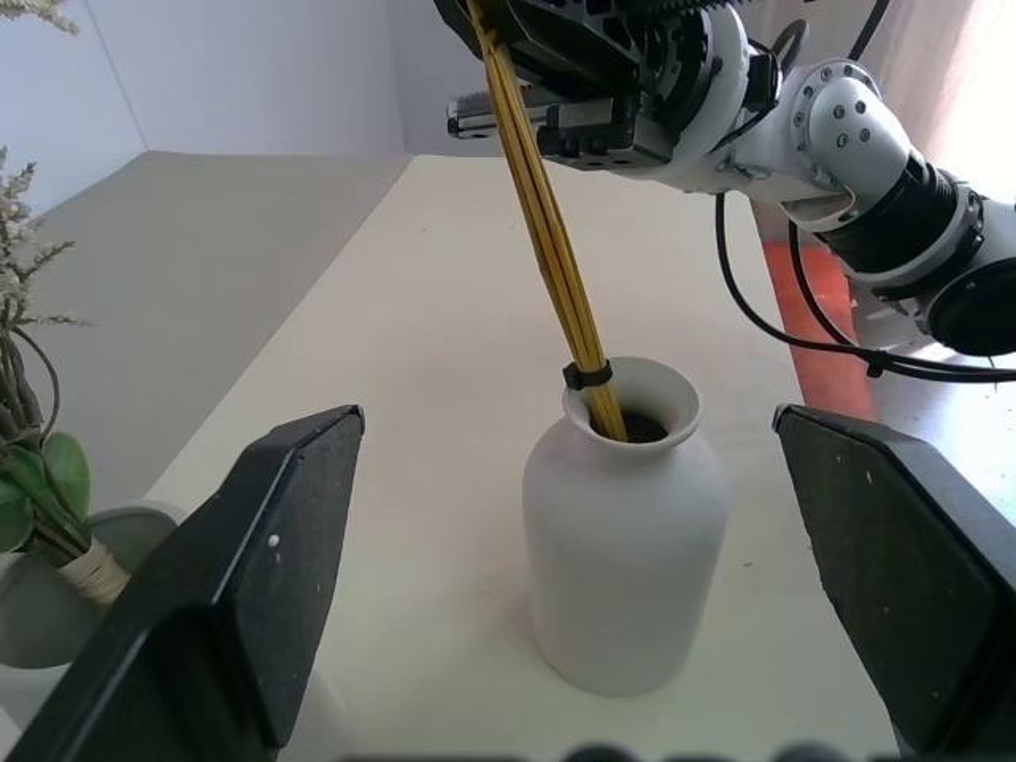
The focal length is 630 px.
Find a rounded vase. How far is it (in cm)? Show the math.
Location: (621, 550)
Endpoints: (526, 527), (726, 527)
Size in pixels = 726 - 526 = 200 px
Physical size ≈ 7.1 cm
Depth = focal length * physical size / size in pixels = 630 * 7.1 / 200 = 22.4 cm
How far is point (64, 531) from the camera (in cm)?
16.5
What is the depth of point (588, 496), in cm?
20.9
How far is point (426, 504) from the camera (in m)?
0.35
